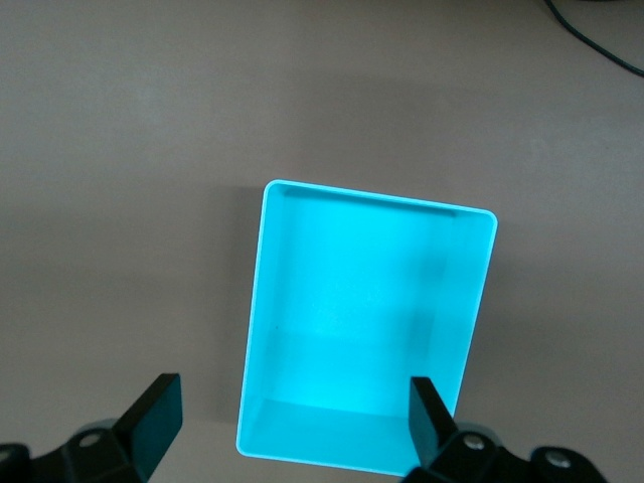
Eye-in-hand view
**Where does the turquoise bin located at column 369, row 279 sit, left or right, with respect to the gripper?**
Right.

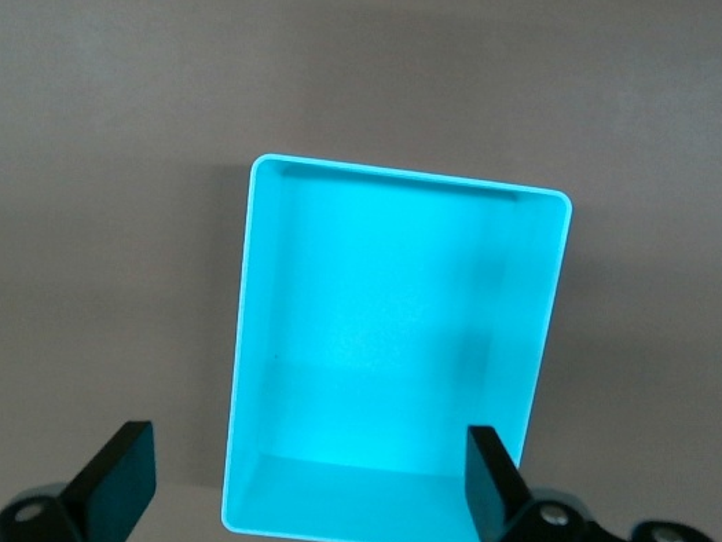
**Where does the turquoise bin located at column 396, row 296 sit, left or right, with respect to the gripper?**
Right.

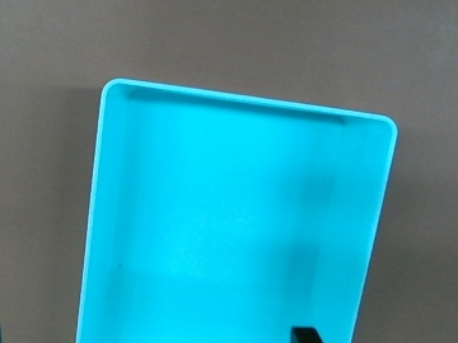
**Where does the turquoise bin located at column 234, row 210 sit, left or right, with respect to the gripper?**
Right.

